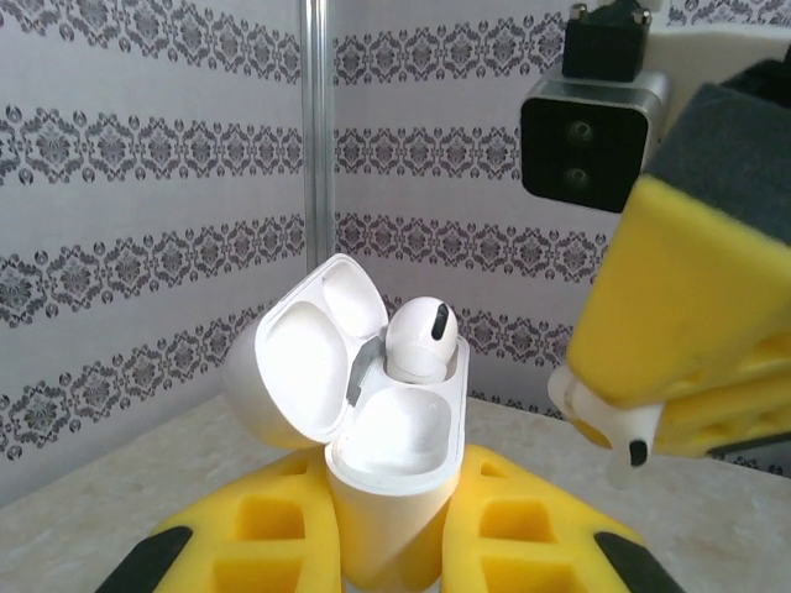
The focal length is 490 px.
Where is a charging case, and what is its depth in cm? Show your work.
Pixel: (305, 379)
Edges: (290, 290), (441, 509)
Size in pixels = √((441 - 290)² + (509 - 290)²) = 266 px
Actual size ≈ 4.3 cm
Depth = focal length × actual size / size in pixels = 490 × 4.3 / 266 = 7.9 cm
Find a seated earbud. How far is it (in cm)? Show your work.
Pixel: (422, 336)
Edges: (386, 334), (455, 346)
Size in pixels = √((455 - 386)² + (346 - 334)²) = 70 px
Actual size ≈ 1.5 cm
Depth = focal length × actual size / size in pixels = 490 × 1.5 / 70 = 10.5 cm
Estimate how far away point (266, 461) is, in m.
0.546
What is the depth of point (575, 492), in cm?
50.2
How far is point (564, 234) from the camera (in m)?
0.656
